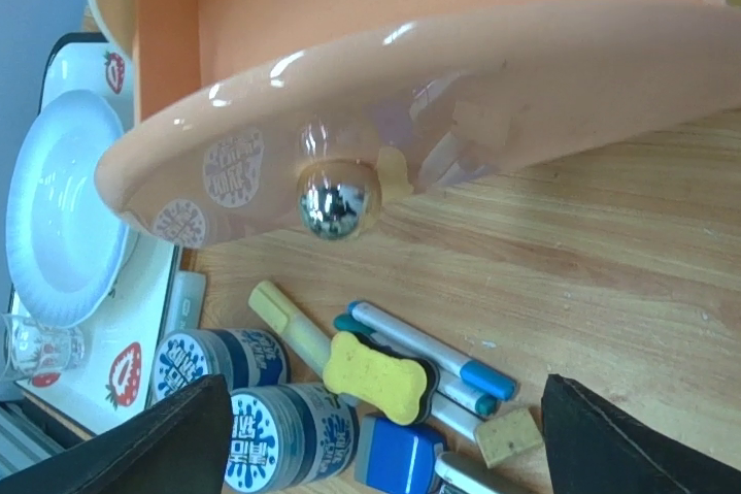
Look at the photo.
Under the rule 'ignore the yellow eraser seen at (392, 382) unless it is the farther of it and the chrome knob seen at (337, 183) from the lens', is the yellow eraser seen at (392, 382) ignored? no
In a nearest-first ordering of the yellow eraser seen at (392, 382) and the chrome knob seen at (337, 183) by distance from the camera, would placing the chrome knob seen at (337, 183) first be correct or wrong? correct
